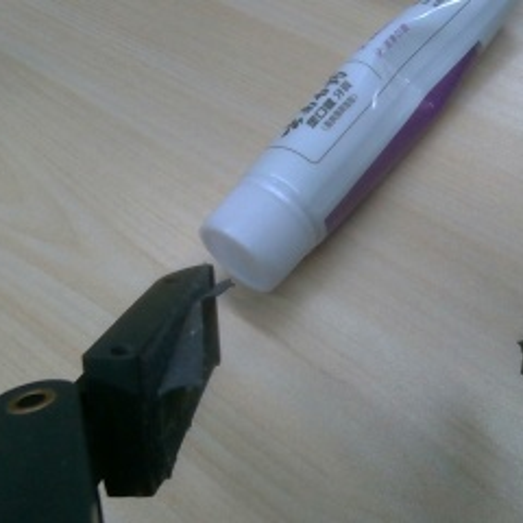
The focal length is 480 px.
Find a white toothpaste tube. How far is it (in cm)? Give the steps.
Pixel: (351, 134)
Edge pixels: (320, 92), (396, 159)
Size in pixels = sqrt((396 - 320)^2 + (159 - 92)^2) = 101 px
Physical size: about 3.2 cm
Distance from the camera = focal length * physical size / size in pixels = 480 * 3.2 / 101 = 15.2 cm
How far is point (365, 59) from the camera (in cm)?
15.3
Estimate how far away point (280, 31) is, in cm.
20.9
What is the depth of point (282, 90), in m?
0.190
